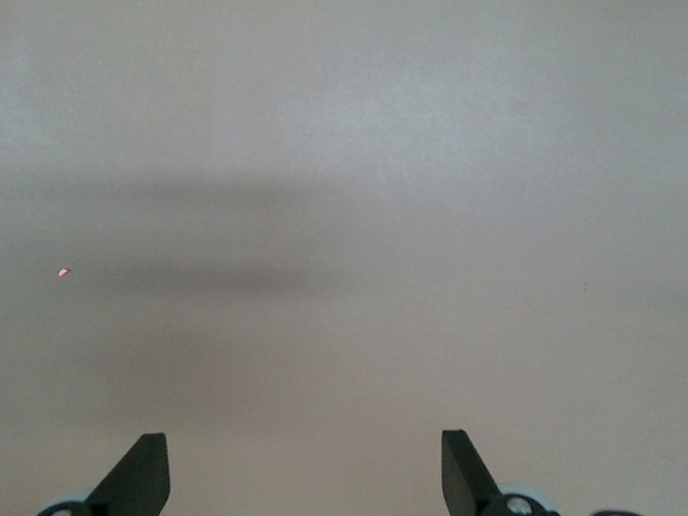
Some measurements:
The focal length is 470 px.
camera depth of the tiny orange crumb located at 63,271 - 22.1 in.
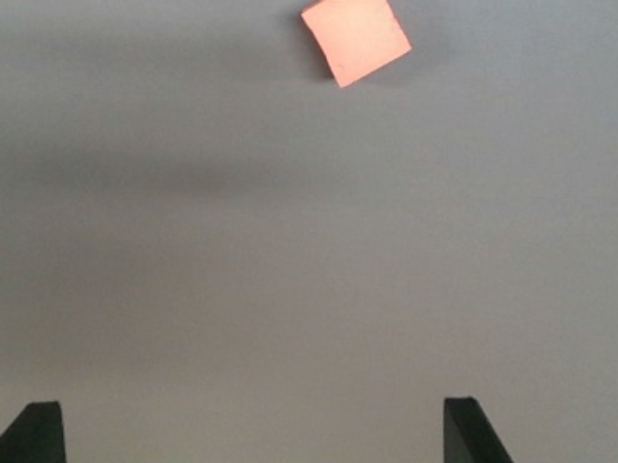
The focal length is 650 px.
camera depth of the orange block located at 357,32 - 19.2 in.
